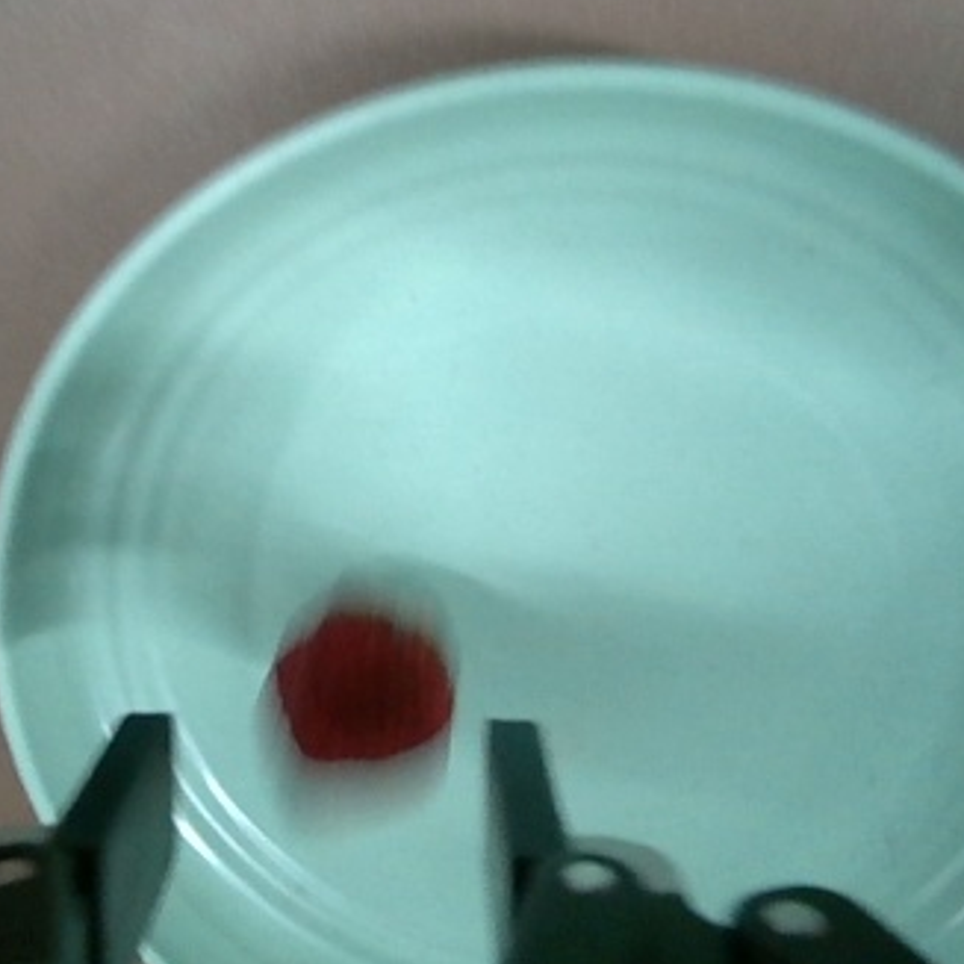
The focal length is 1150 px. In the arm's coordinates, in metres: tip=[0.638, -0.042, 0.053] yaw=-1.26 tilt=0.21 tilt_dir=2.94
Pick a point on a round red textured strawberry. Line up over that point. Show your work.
Round red textured strawberry: pixel (367, 688)
Going straight down, the gripper lands at: (365, 670)
Gap right in the picture ≈ 0.000 m
Gap up in the picture ≈ -0.003 m
Picture right, in the arm's axes = (cos(yaw), sin(yaw)) = (cos(-1.26), sin(-1.26)) = (0.306, -0.952)
Picture up, in the arm's axes = (-sin(yaw), cos(yaw)) = (0.952, 0.306)
Move = gap right * picture right + gap up * picture up = 0.000 * (0.306, -0.952) + (-0.003) * (0.952, 0.306) = (-0.003, -0.001) m
Goal = tip + move = (0.638, -0.042) + (-0.003, -0.001) = (0.635, -0.043) m
Distance to move = sqrt((-0.003)^2 + (-0.001)^2) = 0.003 m
Lined up before the move (within 0.02 m)? 0.003 < 0.02, so yes
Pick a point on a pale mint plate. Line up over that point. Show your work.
Pale mint plate: pixel (791, 487)
Going straight down, the gripper lands at: (365, 670)
Gap right in the picture ≈ 0.072 m
Gap up in the picture ≈ 0.036 m
Picture right, in the arm's axes = (cos(yaw), sin(yaw)) = (cos(-1.26), sin(-1.26)) = (0.306, -0.952)
Picture up, in the arm's axes = (-sin(yaw), cos(yaw)) = (0.952, 0.306)
Move = gap right * picture right + gap up * picture up = 0.072 * (0.306, -0.952) + 0.036 * (0.952, 0.306) = (0.056, -0.058) m
Goal = tip + move = (0.638, -0.042) + (0.056, -0.058) = (0.694, -0.100) m
Distance to move = sqrt(0.056^2 + (-0.058)^2) = 0.081 m
Lined up before the move (within 0.02 m)? 0.081 >= 0.02, so no
